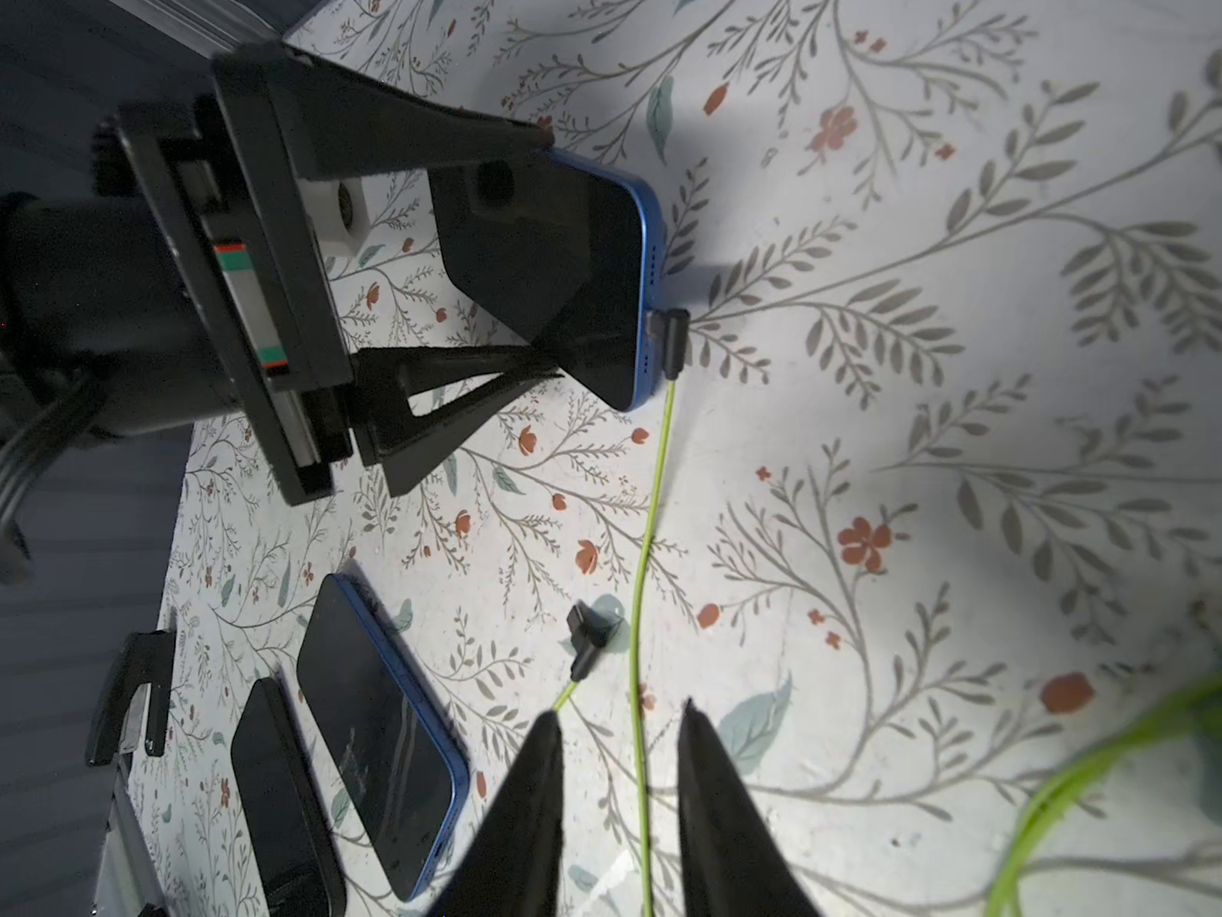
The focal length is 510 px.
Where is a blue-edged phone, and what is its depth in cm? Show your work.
Location: (391, 746)
Edge pixels: (319, 591), (441, 852)
Size in the image = √((441 − 319)² + (852 − 591)²) = 288 px
Physical size ≈ 14.6 cm
Distance from the camera = focal length × physical size ÷ size in the image = 510 × 14.6 ÷ 288 = 25.9 cm
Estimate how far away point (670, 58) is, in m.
0.19
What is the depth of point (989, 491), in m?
0.12
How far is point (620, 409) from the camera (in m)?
0.17
